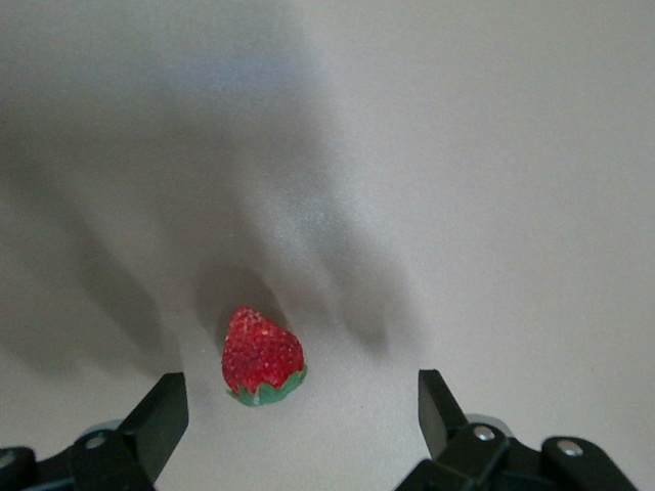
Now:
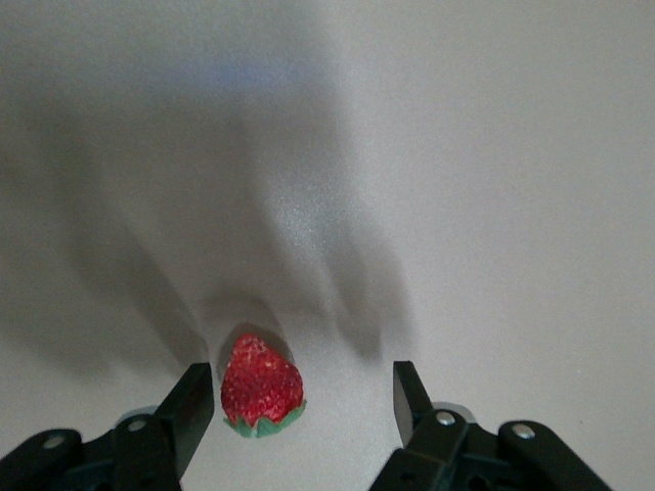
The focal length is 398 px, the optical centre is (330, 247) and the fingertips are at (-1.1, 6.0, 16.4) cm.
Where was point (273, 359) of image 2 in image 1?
[270, 327]
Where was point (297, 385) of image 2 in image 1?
[296, 351]
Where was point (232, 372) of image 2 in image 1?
[230, 344]
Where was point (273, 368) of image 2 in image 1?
[270, 336]
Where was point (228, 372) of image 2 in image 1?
[227, 345]
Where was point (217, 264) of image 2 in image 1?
[204, 243]
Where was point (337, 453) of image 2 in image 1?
[347, 421]
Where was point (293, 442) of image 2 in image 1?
[301, 411]
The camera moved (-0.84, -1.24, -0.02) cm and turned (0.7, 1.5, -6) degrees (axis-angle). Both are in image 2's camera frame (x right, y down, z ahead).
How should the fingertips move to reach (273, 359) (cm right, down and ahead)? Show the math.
Match in image 1: (270, 327)
Lens distortion: small
With the camera's turn undone = (270, 327) rotated by (-0.7, -1.5, 6) degrees = (251, 325)
Shift in y = 325 - 359 = -34 px
Pixels from centre = 325 - 247 = 78 px
Depth = (focal length * move down - pixels from centre * move ahead) / shift = (398 * (-1.24) - 78 * (-0.02)) / (-34) = (-493.52 - (-1.56)) / (-34) = -491.96 / (-34) = 14.5 cm
Right of the camera = (x - centre x) * depth / focal length = (273 - 330) * 14.5 / 398 = -2.1 cm
Down from the camera = (y - centre y) * depth / focal length = (359 - 247) * 14.5 / 398 = 4.1 cm
Offset = (right, down, depth) - fingertips = (-2.1, 4.1, 14.5) - (-1.1, 6.0, 16.4) = (-1.0, -1.9, -1.9) cm
Between the fingers? no
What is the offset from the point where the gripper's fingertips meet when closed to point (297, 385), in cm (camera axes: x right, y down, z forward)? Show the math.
Match in image 1: (296, 351)
Lens distortion: small
With the camera's turn undone = (296, 351) rotated by (-0.7, -1.5, 6) degrees = (274, 352)
Shift in y = 352 - 385 = -33 px
Pixels from centre = 352 - 247 = 105 px
Depth = (focal length * move down - pixels from centre * move ahead) / shift = (398 * (-1.24) - 105 * (-0.02)) / (-33) = (-493.52 - (-2.1)) / (-33) = -491.42 / (-33) = 14.9 cm
Right of the camera = (x - centre x) * depth / focal length = (297 - 330) * 14.9 / 398 = -1.2 cm
Down from the camera = (y - centre y) * depth / focal length = (385 - 247) * 14.9 / 398 = 5.2 cm
Offset = (right, down, depth) - fingertips = (-1.2, 5.2, 14.9) - (-1.1, 6.0, 16.4) = (-0.1, -0.8, -1.5) cm
Between the fingers? yes
